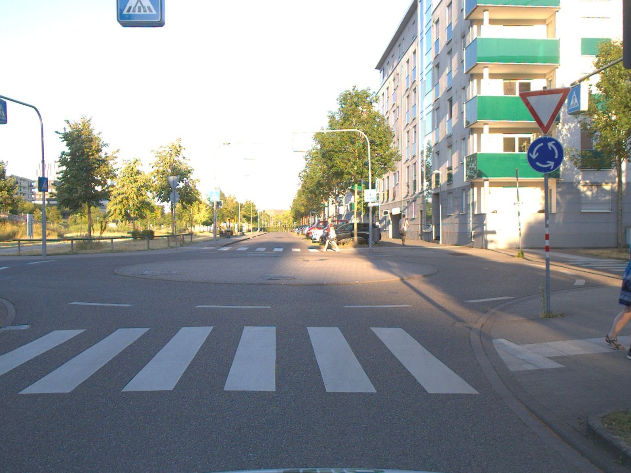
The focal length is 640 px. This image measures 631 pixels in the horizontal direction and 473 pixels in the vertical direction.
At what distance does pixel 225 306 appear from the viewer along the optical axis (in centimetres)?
1263

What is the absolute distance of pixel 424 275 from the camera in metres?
19.4

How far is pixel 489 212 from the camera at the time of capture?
3349 cm

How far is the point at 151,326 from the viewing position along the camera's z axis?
33.8 ft

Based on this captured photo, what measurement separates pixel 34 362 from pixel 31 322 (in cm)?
380

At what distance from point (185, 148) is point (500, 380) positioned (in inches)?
1505

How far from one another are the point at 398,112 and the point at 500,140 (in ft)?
79.4

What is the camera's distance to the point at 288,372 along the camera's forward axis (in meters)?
7.06

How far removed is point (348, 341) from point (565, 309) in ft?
14.7

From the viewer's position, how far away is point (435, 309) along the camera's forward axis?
41.7ft

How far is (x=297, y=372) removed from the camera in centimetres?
708

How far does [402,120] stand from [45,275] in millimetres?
41111

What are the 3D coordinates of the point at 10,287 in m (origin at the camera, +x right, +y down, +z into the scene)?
(-7.95, 1.26, 16.44)

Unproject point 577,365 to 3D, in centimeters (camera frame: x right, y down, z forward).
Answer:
(300, 140, 736)

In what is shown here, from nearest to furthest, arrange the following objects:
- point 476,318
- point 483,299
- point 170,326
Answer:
point 170,326, point 476,318, point 483,299

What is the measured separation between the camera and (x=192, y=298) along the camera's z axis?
14016mm

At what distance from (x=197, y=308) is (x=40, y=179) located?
57.9 ft

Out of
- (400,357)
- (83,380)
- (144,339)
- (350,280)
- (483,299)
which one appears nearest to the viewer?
(83,380)

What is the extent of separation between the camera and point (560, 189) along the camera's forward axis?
33904mm

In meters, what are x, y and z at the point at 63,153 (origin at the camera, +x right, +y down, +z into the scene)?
(-13.28, -4.20, 33.27)

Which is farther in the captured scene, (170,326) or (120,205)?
(120,205)

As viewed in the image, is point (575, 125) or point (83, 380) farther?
point (575, 125)

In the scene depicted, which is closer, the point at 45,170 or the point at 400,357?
the point at 400,357
